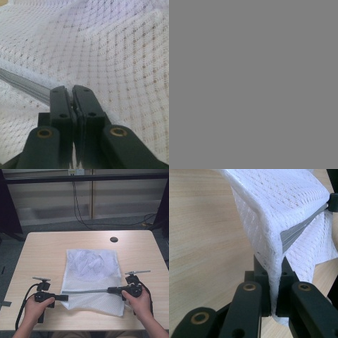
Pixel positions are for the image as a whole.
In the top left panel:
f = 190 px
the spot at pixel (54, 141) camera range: 6.1 cm
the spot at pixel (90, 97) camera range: 9.2 cm
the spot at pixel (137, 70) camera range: 15.0 cm
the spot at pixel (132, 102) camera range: 12.7 cm
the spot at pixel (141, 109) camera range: 11.8 cm
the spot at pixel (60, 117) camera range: 7.6 cm
